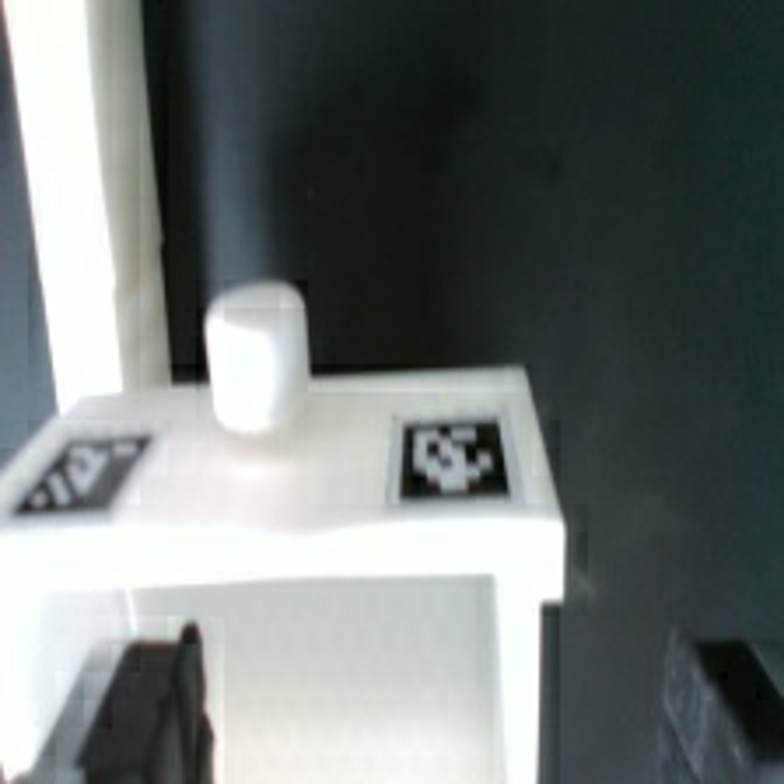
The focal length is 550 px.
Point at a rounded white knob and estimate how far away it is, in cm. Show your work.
Pixel: (257, 337)
Opposite edges: (208, 358), (306, 358)
Apparent span = 306 - 208 = 98 px
Real span ≈ 1.8 cm
Distance = focal length · real span / apparent span = 550 · 1.8 / 98 = 10.1 cm
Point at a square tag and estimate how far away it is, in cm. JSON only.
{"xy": [85, 474], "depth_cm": 11.4}
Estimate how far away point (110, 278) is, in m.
0.158
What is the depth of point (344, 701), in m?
0.154
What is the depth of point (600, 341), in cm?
18.0
